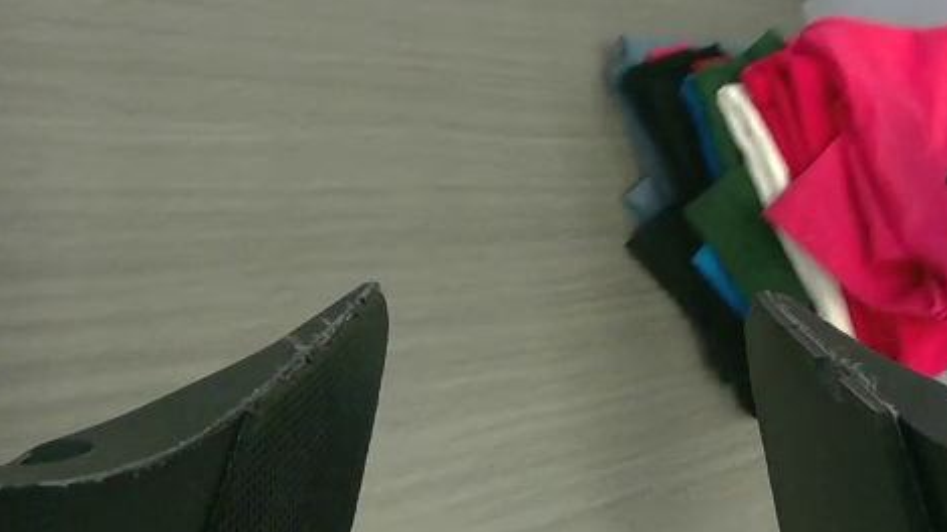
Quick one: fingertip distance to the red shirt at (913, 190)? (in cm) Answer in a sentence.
Measured at the fingertips, my distance to the red shirt at (913, 190) is 34.1 cm.
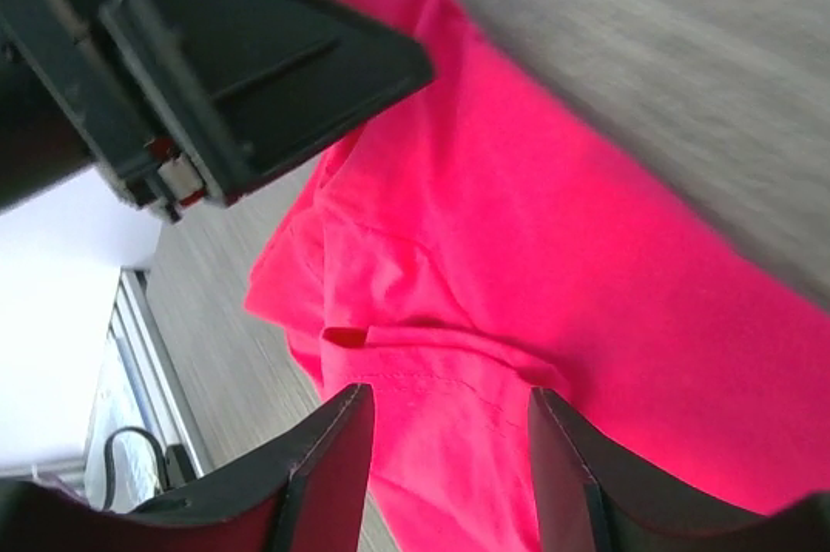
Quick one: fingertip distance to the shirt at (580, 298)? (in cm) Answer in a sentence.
Measured at the fingertips, my distance to the shirt at (580, 298) is 6.1 cm.
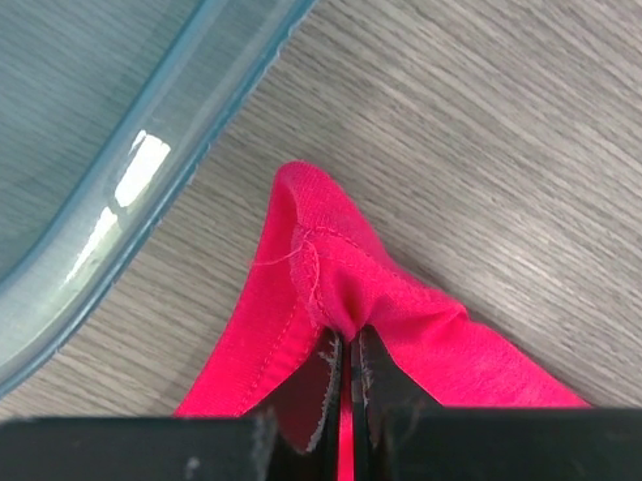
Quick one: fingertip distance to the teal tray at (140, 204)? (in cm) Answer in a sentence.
Measured at the fingertips, my distance to the teal tray at (140, 204) is 8.7 cm.
